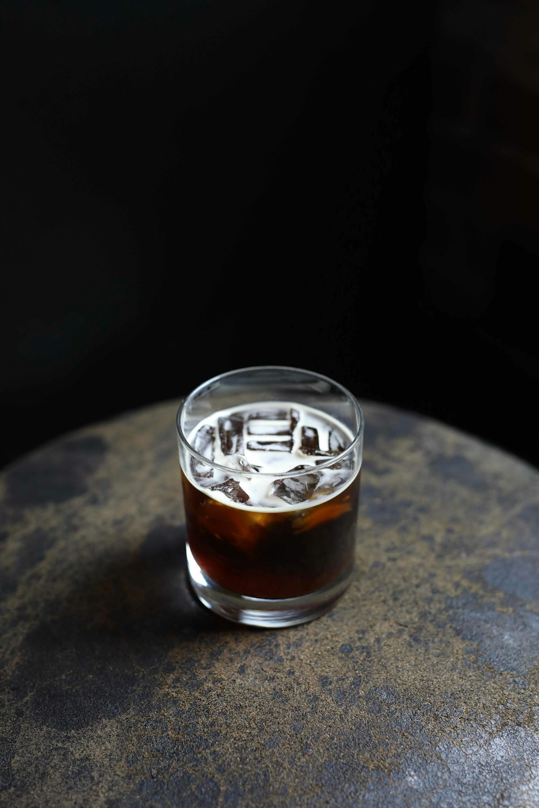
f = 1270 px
**Question:** What is the distance between the camera and the clear glass tumbler? A rough figure will do. Tell me briefly.
**Answer:** From the lens, the clear glass tumbler is about 22 in away.

**Question:** What is the distance between the camera and pixel x=345, y=606? A rough figure will do. Tell me briefly.
**Answer:** From the lens, pixel x=345, y=606 is about 24 in away.

**Question:** What is the distance between the camera and the glass rim? A rough figure will do. Tell me briefly.
**Answer:** From the lens, the glass rim is about 22 in away.

**Question:** What is the distance between the camera and pixel x=478, y=477? A rough figure will do. Tell me briefly.
**Answer:** From the lens, pixel x=478, y=477 is about 27 in away.

**Question:** What is the distance between the camera and the glass base? A rough figure will do. Tell me briefly.
**Answer:** From the lens, the glass base is about 23 in away.

**Question:** What is the distance between the camera and pixel x=295, y=678? A rough figure will do. Tell me briefly.
**Answer:** From the lens, pixel x=295, y=678 is about 22 in away.

**Question:** How far does the camera sit from pixel x=303, y=626? A rough figure will do. Tell me briefly.
**Answer:** In this image, the depth of pixel x=303, y=626 is roughly 23 in.

**Question:** How far would I have to move to get from the glass rim near x=271, y=473 to pixel x=295, y=678 in a straight line? A rough figure will do. Tell me briefly.
**Answer:** The straight-line distance between the glass rim near x=271, y=473 and pixel x=295, y=678 is 4 in.

